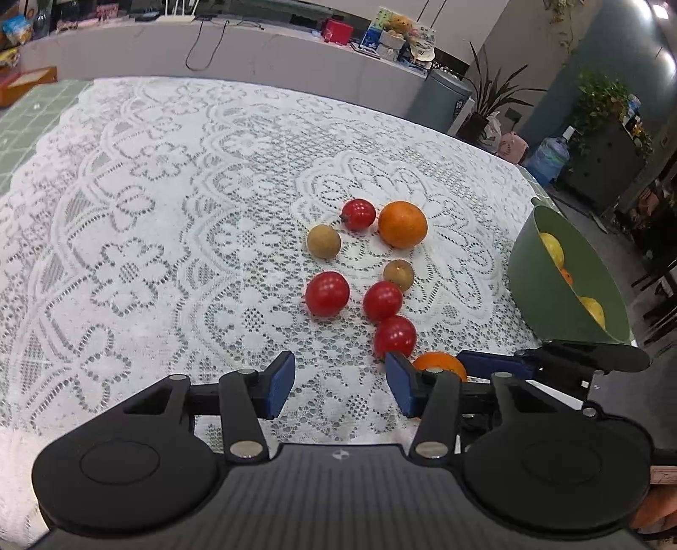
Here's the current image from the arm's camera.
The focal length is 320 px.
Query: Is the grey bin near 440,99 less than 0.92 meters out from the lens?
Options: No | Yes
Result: No
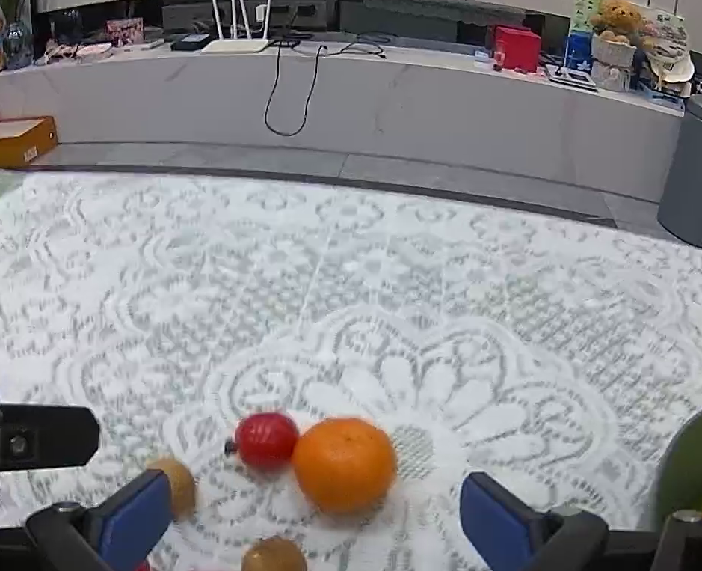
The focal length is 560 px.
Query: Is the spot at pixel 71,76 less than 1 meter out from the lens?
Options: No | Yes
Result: No
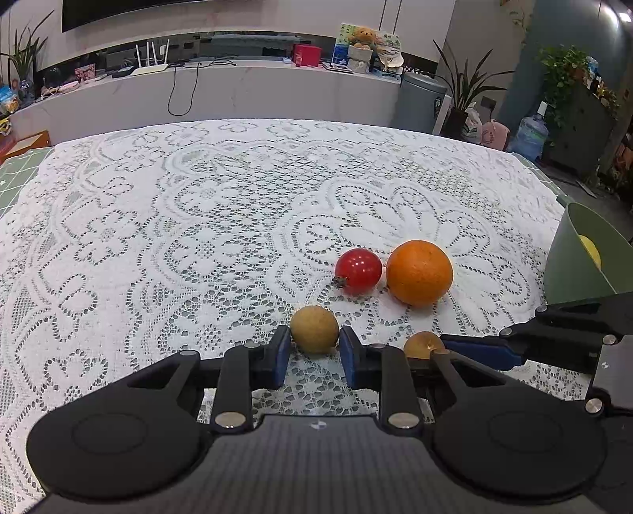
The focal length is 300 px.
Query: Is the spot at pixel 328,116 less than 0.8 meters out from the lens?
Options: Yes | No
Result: No
